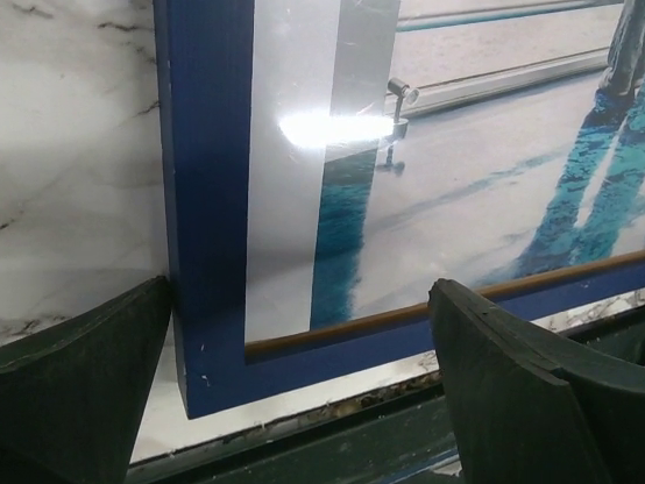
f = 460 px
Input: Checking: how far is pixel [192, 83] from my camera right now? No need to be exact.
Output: Close to 12 cm.
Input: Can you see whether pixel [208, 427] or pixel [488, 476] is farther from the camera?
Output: Pixel [208, 427] lies farther out.
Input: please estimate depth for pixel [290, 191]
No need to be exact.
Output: I'd say 15 cm.
